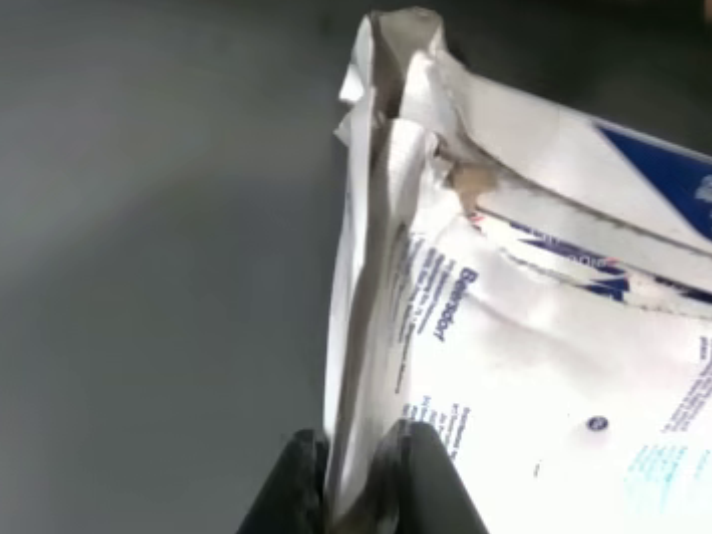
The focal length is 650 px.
distance camera the spot at pixel column 287, row 221
I need it in cm.
Answer: 10.9
What's the range from the camera to the spot at pixel column 341, row 89 in cm?
Answer: 10.7
I'd like the distance from the camera to the spot at pixel column 105, row 191. I need it in cm.
Answer: 10.4
I want to know how far the spot at pixel column 291, row 255 is from the camera. I need it in cm.
Answer: 10.9
In three-dimensional space, how far apart are the spot at pixel column 333, row 205 and the spot at pixel column 79, row 169 in cm?
Answer: 4.1
depth from camera for the spot at pixel column 167, row 342
I need it in cm.
Answer: 10.7
